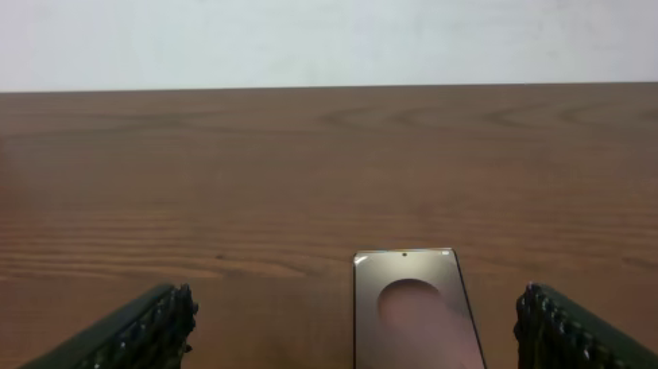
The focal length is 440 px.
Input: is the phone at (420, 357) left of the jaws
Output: No
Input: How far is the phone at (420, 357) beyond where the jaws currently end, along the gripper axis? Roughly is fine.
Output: Around 12 cm
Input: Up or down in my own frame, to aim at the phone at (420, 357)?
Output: Down
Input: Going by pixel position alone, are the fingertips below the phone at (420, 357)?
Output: No
